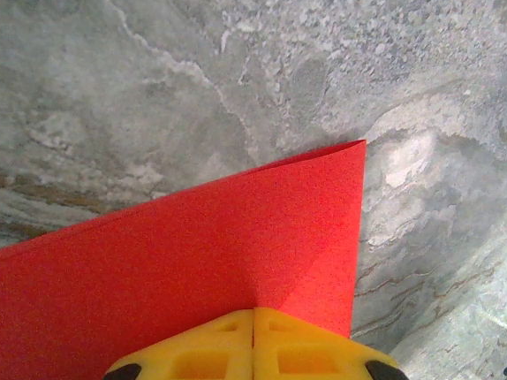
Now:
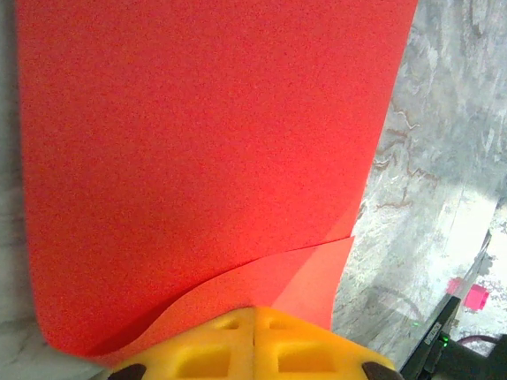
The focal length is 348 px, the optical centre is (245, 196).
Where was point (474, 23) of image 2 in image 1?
out of view
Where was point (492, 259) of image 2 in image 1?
out of view
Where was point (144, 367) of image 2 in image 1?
on the gripper
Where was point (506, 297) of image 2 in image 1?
out of view
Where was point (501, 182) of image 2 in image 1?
out of view
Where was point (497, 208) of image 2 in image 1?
out of view
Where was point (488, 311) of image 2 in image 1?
out of view
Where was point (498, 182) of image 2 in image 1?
out of view
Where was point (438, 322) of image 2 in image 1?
out of view
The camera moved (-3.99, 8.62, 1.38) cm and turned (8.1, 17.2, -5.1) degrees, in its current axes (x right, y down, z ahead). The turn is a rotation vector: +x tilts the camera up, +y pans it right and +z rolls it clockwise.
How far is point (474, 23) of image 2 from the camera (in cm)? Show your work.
In image 1: out of view, so can't triangulate
Estimated depth ≈ 16.0 cm
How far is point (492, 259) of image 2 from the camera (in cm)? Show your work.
In image 1: out of view, so can't triangulate
Estimated depth ≈ 59.1 cm
